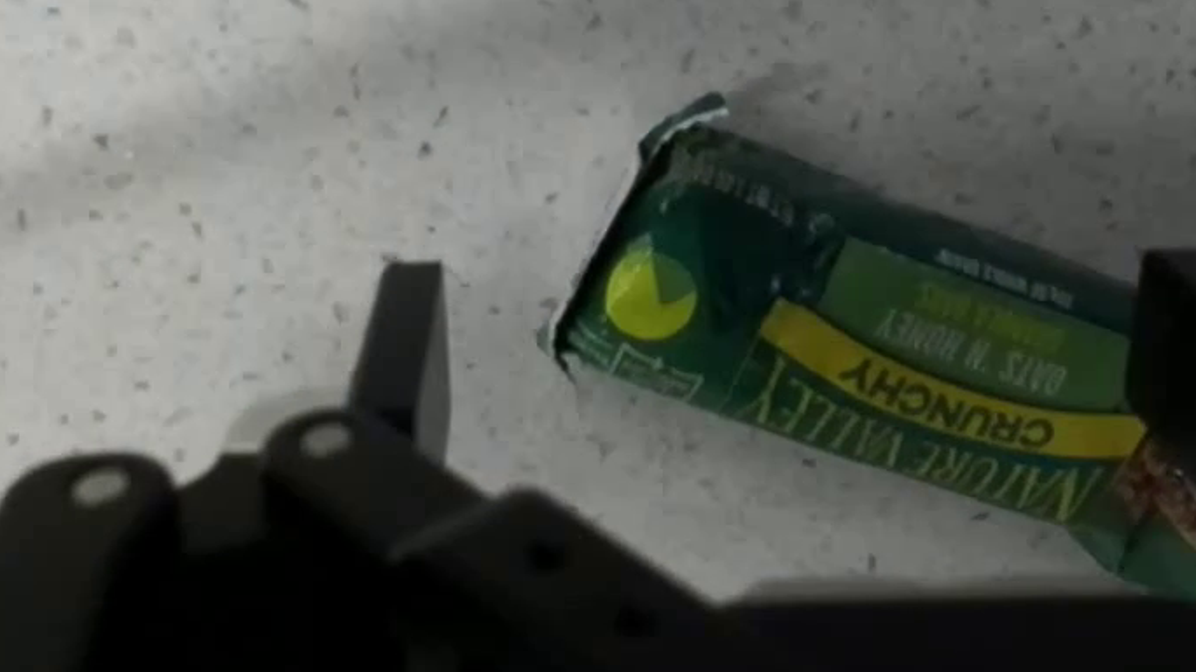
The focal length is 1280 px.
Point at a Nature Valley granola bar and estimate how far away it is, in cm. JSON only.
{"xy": [904, 357], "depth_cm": 19.5}
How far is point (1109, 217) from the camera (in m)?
0.21
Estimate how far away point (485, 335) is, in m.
0.22
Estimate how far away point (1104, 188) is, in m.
0.21
